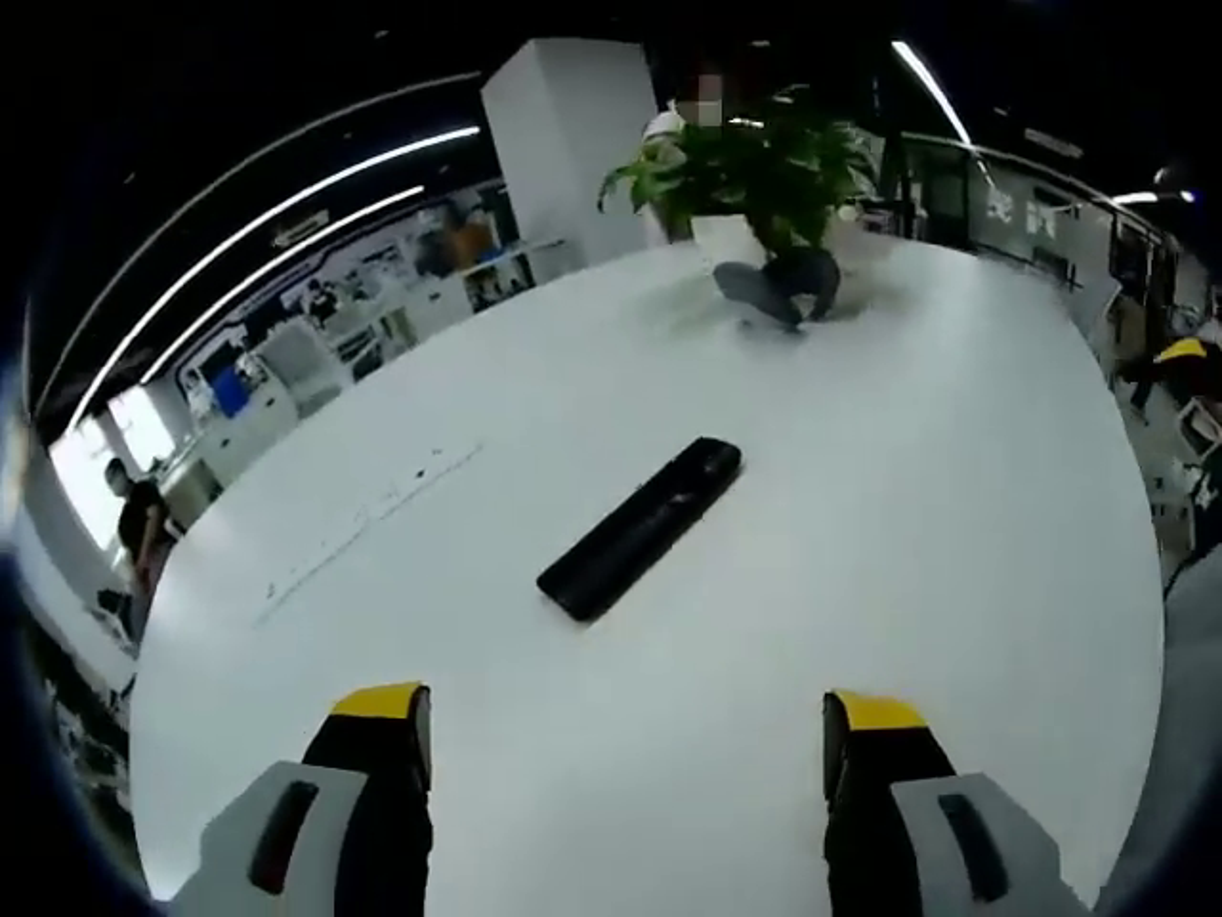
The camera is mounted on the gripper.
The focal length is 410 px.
The way the potted green plant must go, vertically in the frame, to land at the long black remote control is down.
Pushing the long black remote control to the potted green plant moves it, in depth from the camera, farther
